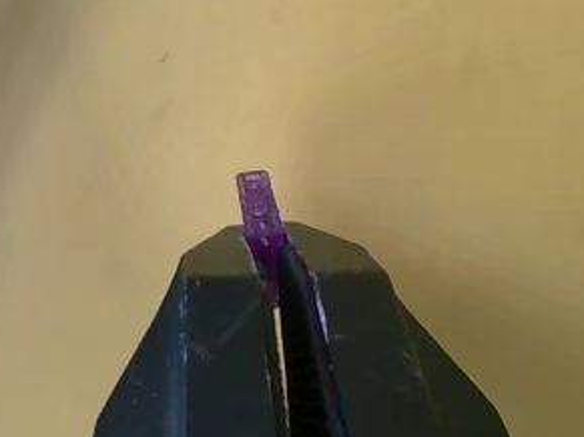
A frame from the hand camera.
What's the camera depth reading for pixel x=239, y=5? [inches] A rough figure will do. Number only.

5

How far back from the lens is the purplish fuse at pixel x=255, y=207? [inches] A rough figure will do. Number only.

4

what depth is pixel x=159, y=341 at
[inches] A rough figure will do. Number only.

3

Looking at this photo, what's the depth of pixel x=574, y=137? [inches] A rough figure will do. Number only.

3

